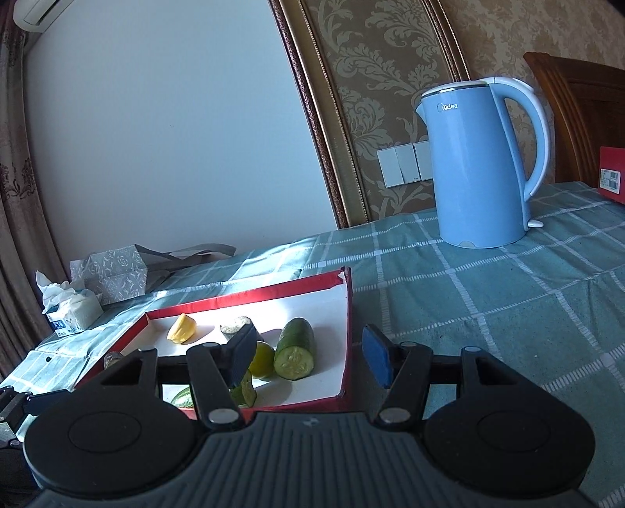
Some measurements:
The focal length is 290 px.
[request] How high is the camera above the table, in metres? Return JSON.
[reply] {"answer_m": 0.173}
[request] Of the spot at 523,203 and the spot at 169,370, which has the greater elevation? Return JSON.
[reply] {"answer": "spot at 169,370"}
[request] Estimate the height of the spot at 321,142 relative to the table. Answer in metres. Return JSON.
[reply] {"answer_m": 0.192}
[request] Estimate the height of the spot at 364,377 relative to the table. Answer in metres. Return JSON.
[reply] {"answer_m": 0.000}
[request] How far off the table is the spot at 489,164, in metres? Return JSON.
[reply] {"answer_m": 0.111}
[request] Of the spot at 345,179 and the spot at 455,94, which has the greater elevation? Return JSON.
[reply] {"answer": "spot at 455,94"}
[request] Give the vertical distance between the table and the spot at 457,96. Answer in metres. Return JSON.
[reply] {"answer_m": 0.209}
